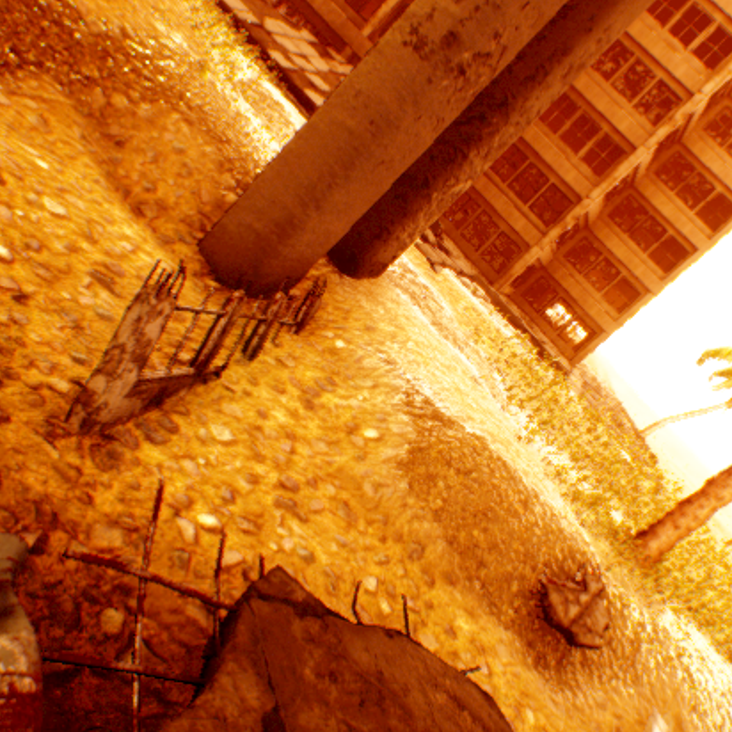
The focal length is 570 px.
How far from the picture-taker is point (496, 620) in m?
7.05

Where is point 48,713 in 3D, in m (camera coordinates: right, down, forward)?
(-1.57, 1.74, 3.10)

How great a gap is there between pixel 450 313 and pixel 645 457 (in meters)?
13.0

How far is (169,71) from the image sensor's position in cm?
1037

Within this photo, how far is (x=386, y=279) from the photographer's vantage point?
41.8 feet

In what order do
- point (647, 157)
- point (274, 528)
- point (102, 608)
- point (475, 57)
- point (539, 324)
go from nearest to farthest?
point (102, 608) → point (274, 528) → point (475, 57) → point (647, 157) → point (539, 324)

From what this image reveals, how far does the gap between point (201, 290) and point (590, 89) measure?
73.1ft

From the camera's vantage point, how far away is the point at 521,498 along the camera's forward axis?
826cm

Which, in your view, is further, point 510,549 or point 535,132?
point 535,132

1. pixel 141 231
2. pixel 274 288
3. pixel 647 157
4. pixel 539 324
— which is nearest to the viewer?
pixel 141 231

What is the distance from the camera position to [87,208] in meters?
7.63

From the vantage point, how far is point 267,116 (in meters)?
14.7

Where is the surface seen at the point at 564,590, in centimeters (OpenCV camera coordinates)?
(273, 306, 757)

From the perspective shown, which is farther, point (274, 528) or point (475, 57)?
point (475, 57)

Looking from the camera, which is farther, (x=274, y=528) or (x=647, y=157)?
(x=647, y=157)

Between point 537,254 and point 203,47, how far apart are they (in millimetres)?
16846

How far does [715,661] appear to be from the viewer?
9361 millimetres

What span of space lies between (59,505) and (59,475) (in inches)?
12.0

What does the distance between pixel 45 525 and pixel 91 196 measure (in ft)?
17.5

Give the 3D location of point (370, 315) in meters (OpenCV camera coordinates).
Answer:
(0.14, -0.98, 10.96)

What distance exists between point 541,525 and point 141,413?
18.6 feet

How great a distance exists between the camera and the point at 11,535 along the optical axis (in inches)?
105

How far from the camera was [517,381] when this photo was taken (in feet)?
48.2
